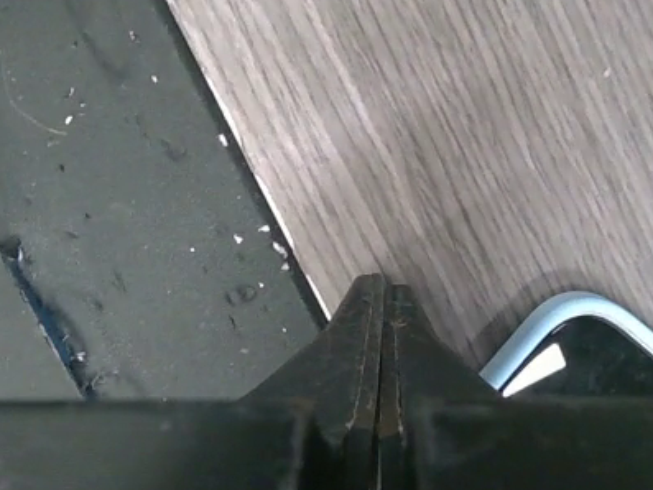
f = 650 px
Comparing the surface at x=334, y=382 and the phone at pixel x=614, y=352, the more distant object is the phone at pixel x=614, y=352.
The distance between the lens and the black mounting plate at pixel x=63, y=194 is 15.8 centimeters.
The depth of the surface at x=130, y=392 is 16.4 centimeters.
Taking depth into account, the surface at x=130, y=392 and the surface at x=334, y=382 are 9.2 centimeters apart.
The depth of the surface at x=561, y=337 is 14.2 centimeters.
The estimated depth of the surface at x=104, y=7 from the camera is 15.0 centimeters.
Along the camera's viewing axis, the surface at x=407, y=0 is 14.2 centimeters out.
